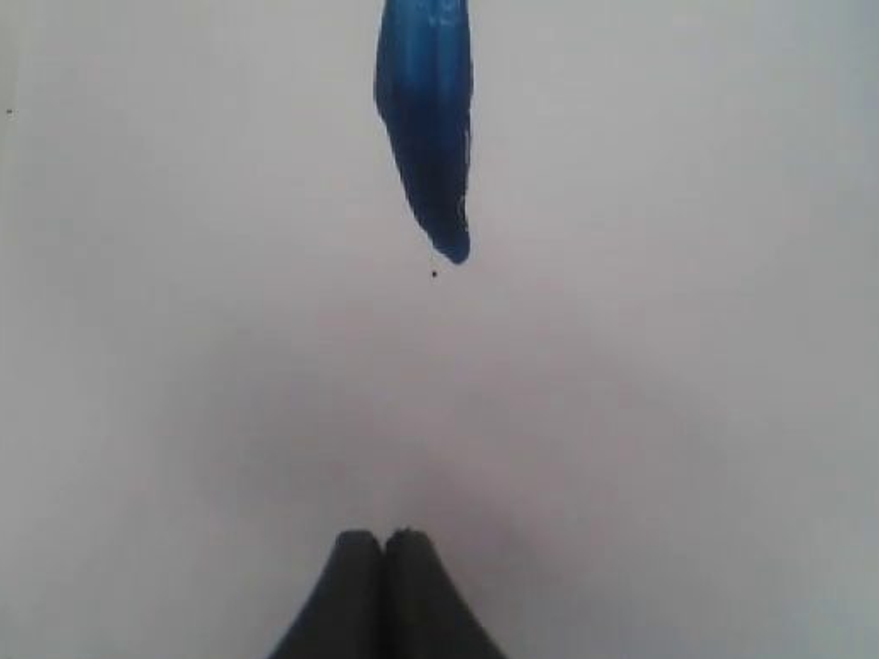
[request] Please report the left/right offset of the stroke from the gripper. (in millimeters)
[reply] 10 millimetres to the right
[request] 200 millimetres forward along the gripper axis — would that still leave it short of the stroke?
[reply] no
[request] wrist view, how much up or down to line the jaws with the stroke (millimeters)?
[reply] 61 millimetres up
